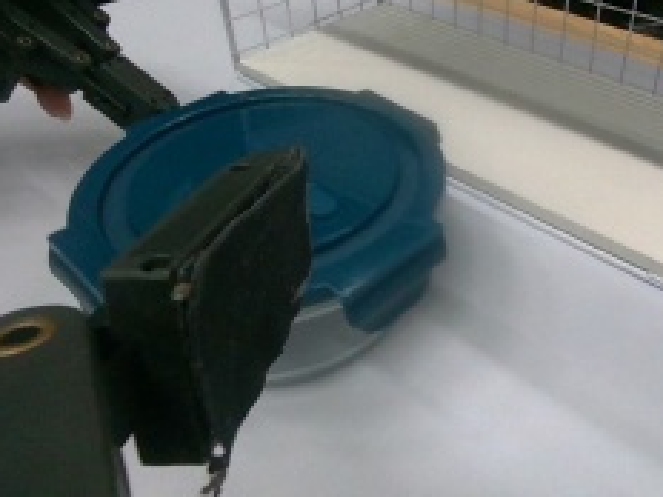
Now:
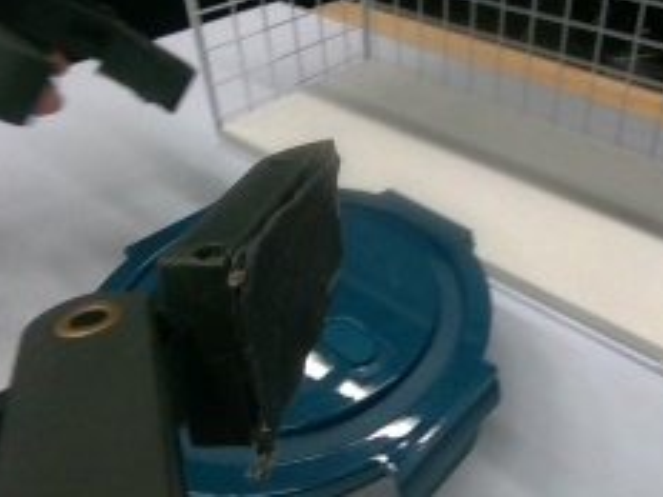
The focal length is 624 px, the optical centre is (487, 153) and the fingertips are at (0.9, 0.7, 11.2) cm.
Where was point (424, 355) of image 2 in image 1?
[379, 214]
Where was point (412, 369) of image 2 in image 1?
[366, 226]
